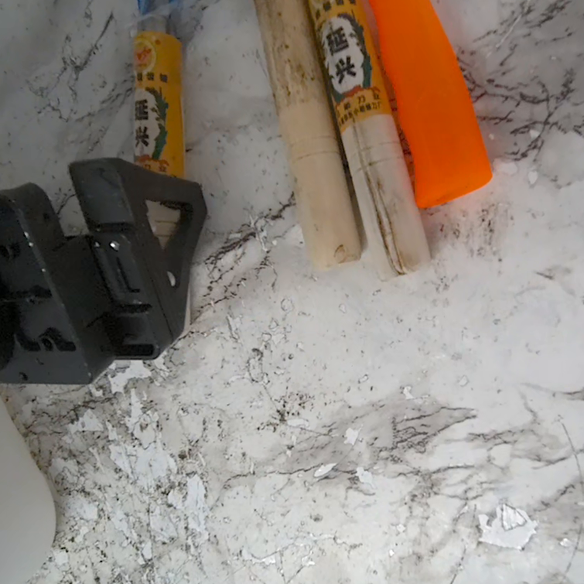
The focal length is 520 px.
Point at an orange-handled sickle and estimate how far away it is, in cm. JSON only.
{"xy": [435, 107], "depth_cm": 20.6}
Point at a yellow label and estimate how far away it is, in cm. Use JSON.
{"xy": [337, 7], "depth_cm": 20.8}
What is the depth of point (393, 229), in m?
0.21
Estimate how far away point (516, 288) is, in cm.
22.5
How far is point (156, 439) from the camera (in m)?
0.28
